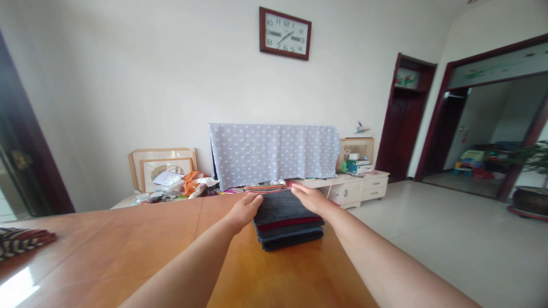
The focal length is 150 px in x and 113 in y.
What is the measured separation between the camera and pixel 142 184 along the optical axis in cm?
133.5

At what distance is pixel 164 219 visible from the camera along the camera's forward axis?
545mm

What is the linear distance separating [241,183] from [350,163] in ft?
4.860

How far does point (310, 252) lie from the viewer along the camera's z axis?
397 mm

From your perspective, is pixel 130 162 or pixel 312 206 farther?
pixel 130 162

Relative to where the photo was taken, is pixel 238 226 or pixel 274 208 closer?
pixel 238 226

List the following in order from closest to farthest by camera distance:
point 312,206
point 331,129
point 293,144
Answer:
point 312,206
point 293,144
point 331,129

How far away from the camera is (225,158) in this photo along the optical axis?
1.270m

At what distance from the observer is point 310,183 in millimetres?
1611

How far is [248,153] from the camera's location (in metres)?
1.345

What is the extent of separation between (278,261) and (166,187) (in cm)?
120.7

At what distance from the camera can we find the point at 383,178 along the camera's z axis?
76.96 inches

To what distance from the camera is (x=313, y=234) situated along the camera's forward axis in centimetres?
43.0

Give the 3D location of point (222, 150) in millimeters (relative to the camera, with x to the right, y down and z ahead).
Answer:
(-432, -41, 1241)

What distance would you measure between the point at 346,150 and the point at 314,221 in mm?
1962

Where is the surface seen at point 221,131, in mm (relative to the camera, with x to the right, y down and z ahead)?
(-427, -246, 1214)

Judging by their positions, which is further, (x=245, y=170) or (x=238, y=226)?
(x=245, y=170)

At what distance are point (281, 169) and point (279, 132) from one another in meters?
0.489

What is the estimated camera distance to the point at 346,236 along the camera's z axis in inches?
11.41

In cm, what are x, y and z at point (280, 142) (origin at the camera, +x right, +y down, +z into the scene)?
(6.5, -14.3, 143.3)

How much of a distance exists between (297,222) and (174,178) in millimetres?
1269

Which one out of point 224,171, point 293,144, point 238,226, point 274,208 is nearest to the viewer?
point 238,226

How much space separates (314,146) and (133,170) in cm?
176.1
